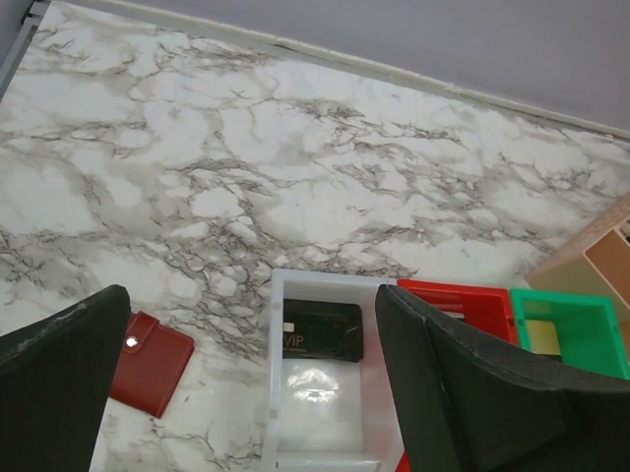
required lateral move for the card holder @ 156,353: left
the black card @ 321,326 lateral offset from jaws (millimetres; positive means right): +56
the black card @ 321,326 distance along gripper axis (millimetres): 131
